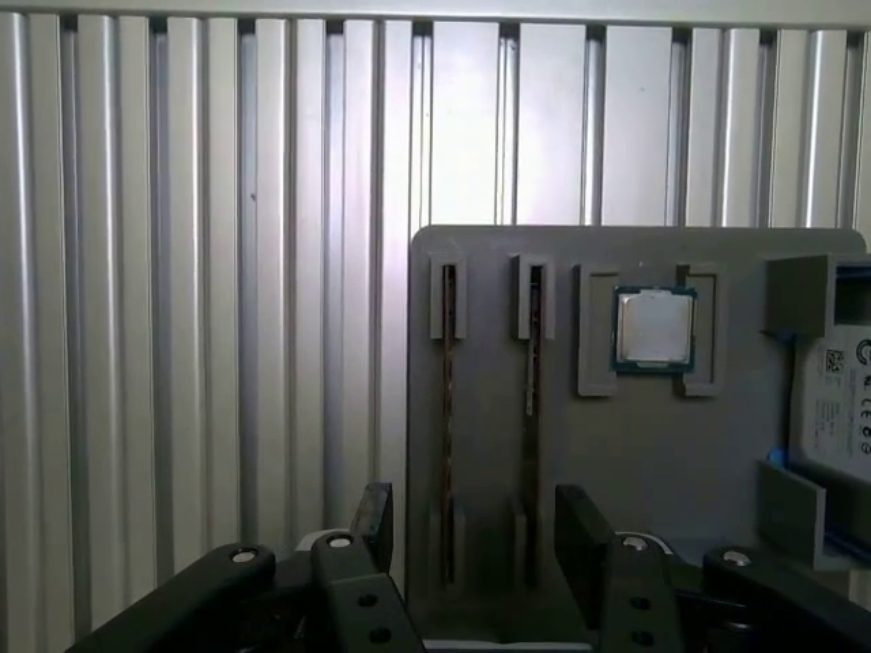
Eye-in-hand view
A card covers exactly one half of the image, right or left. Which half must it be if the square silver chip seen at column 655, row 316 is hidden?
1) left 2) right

2) right

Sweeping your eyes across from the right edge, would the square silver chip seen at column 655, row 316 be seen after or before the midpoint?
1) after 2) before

2) before

